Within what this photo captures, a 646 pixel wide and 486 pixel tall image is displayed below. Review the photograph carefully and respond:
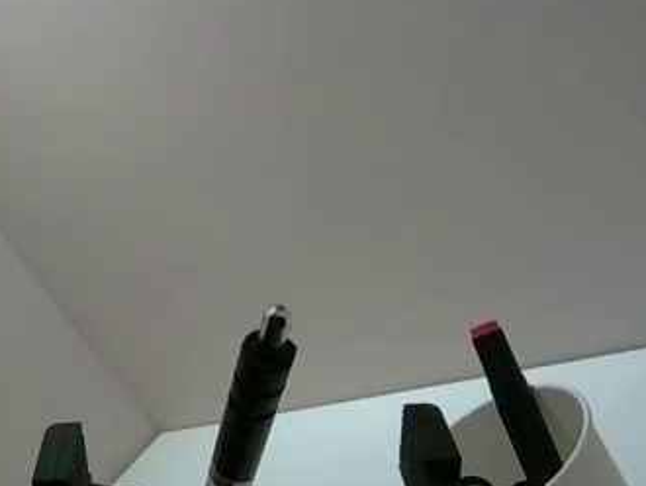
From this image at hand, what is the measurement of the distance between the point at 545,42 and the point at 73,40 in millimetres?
419

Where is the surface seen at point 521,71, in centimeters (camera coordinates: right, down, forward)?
(12.3, -10.8, 49.9)

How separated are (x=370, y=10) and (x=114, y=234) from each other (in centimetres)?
43.1

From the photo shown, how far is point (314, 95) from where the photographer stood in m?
0.590

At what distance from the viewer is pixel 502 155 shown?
0.542m

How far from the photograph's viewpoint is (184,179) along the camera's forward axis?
0.721m

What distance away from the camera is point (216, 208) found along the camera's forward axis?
722 millimetres

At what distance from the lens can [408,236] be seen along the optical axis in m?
0.629

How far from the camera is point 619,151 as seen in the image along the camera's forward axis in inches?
19.64

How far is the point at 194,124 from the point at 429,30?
244 millimetres

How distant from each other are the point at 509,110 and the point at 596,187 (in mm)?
73

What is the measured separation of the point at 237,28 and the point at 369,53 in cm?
11.2

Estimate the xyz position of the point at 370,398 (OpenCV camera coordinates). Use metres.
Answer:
(0.044, 0.149, 0.758)

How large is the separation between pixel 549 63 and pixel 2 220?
2.381 ft

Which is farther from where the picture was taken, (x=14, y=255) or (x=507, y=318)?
(x=14, y=255)

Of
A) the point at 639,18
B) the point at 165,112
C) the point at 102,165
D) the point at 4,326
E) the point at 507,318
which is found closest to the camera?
the point at 639,18

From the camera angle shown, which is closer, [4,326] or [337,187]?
[337,187]

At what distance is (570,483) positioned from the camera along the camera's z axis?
0.318m

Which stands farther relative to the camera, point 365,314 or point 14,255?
point 14,255

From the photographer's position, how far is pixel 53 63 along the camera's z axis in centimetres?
71.5

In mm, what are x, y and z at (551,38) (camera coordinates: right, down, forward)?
(135, -123, 477)

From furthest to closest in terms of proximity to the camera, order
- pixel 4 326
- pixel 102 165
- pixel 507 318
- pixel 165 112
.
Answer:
pixel 4 326, pixel 102 165, pixel 165 112, pixel 507 318

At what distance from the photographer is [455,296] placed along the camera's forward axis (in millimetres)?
640
